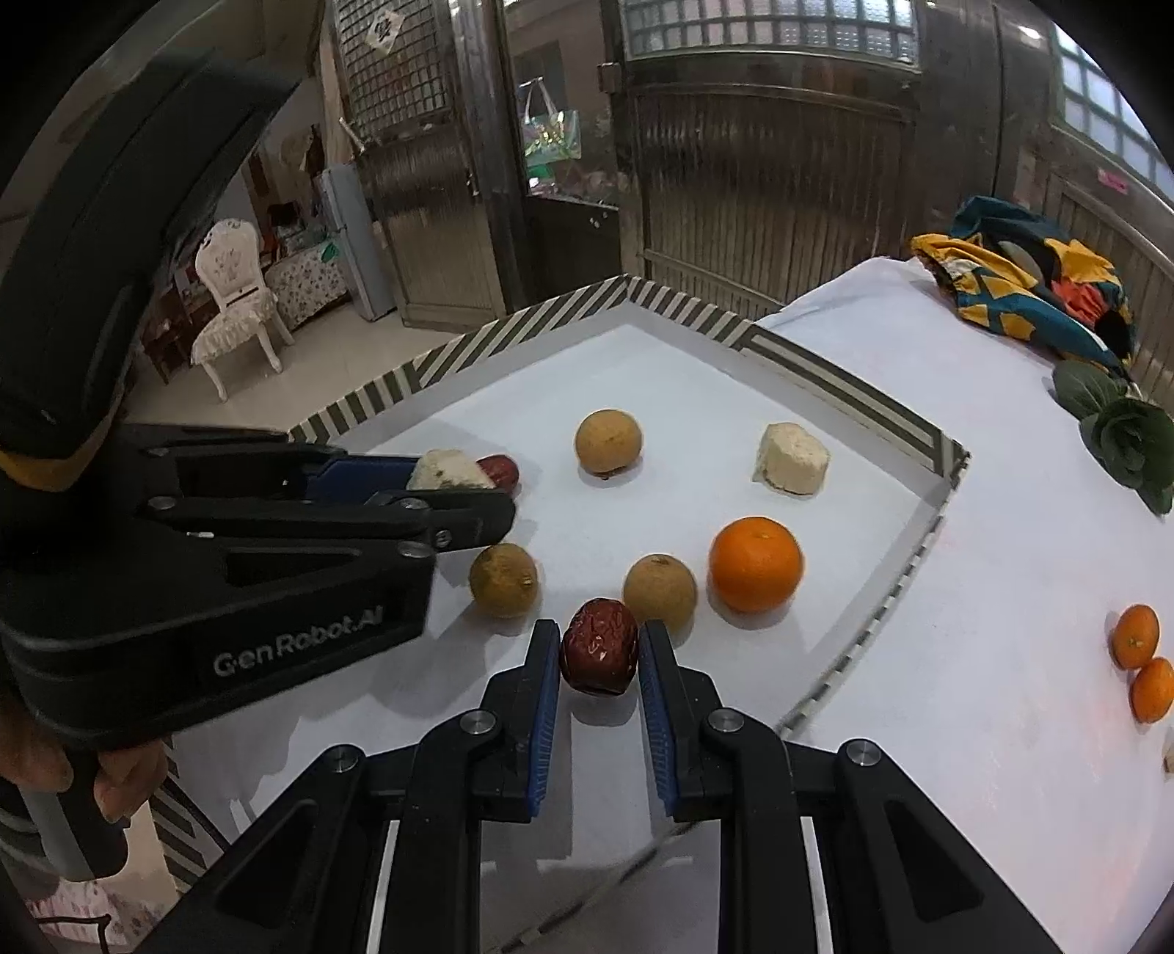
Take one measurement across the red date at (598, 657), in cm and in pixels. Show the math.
Actual span ≈ 2.6 cm
Edges: (597, 694), (601, 598)
Span in pixels = √((601 − 597)² + (694 − 598)²) = 96 px
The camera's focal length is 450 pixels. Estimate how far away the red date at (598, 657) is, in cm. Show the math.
Distance from the camera = focal length × actual span / span in pixels = 450 × 2.6 / 96 = 12.2 cm
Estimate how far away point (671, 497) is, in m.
0.18
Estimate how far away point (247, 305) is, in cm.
183.8
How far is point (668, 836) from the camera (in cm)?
10.4
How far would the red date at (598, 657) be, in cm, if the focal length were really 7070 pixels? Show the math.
Distance from the camera = focal length × actual span / span in pixels = 7070 × 2.6 / 96 = 191.5 cm
